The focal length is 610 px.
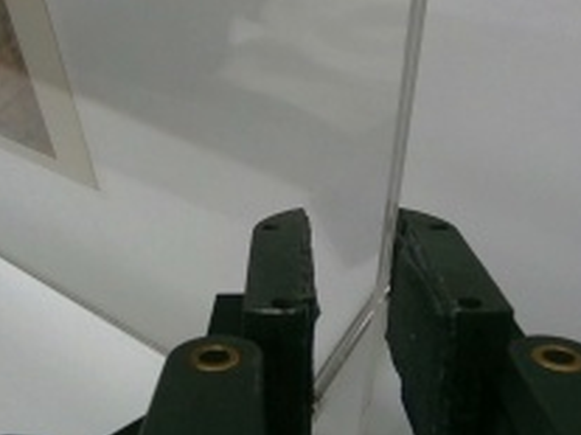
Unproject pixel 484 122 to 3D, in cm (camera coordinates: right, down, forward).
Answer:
(6.8, -3.3, 21.2)

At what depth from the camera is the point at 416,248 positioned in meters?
0.09

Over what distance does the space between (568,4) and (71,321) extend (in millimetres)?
223

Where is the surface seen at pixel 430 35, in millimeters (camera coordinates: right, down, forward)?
(57, -74, 246)

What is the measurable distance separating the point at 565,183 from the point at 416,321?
0.415 ft

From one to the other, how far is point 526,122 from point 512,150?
0.01 metres

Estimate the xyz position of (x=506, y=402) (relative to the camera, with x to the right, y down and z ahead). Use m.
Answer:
(0.026, 0.022, 0.071)

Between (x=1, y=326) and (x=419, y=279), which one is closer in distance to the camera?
(x=419, y=279)

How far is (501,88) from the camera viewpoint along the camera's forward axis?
0.22 metres

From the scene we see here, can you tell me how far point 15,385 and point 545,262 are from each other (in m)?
0.15

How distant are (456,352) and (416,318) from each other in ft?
0.04

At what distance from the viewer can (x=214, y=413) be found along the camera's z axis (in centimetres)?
6.2

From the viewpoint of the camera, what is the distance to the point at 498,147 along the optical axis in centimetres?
20.4

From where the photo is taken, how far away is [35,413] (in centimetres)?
16.5

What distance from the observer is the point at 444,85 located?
0.742 feet

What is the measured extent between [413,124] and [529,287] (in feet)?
0.24

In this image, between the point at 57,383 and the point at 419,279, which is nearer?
the point at 419,279

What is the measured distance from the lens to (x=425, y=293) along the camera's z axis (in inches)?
3.30

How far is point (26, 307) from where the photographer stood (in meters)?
0.19

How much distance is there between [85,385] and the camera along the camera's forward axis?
16.8cm
